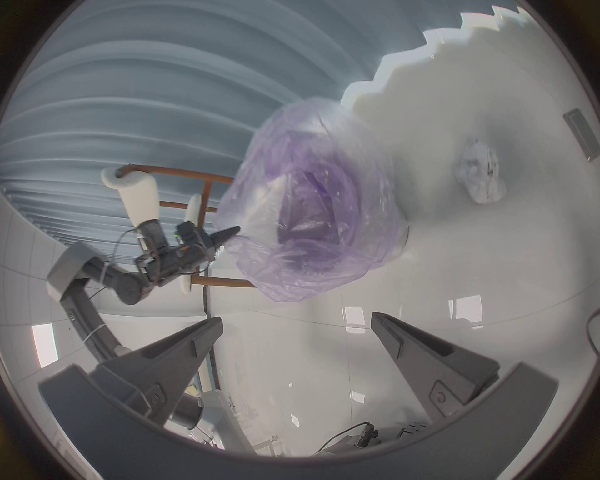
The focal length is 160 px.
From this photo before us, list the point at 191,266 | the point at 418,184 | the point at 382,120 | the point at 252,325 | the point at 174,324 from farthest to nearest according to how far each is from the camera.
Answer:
the point at 174,324 > the point at 252,325 > the point at 382,120 > the point at 418,184 > the point at 191,266

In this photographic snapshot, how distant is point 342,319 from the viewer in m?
0.47

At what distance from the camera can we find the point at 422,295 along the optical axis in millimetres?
289

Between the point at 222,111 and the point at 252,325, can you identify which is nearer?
the point at 222,111

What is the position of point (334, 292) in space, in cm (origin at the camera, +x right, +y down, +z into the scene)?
(11.5, 16.9, 50.7)

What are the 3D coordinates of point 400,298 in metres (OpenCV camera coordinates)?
(0.239, 0.136, 0.332)

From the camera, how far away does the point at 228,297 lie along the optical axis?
1.80 m

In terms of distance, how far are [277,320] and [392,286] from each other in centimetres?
63.5

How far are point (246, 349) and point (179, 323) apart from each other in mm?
3101

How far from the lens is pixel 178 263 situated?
0.26 meters

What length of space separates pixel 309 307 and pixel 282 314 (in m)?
0.23

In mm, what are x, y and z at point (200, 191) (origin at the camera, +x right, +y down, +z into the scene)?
(-600, -296, 863)

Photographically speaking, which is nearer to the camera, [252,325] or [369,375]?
[369,375]

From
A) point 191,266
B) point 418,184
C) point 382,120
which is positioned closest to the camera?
point 191,266

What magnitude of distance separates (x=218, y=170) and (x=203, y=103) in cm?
39.4

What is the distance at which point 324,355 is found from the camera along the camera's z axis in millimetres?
503

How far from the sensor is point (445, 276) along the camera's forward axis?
25.4 centimetres

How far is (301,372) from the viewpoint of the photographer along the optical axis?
59.4cm

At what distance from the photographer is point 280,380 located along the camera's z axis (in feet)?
2.38

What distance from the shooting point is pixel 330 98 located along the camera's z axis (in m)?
0.48

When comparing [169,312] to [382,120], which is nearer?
[382,120]

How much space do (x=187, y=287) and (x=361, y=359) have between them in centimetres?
57.4

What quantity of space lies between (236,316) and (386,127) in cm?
177.6
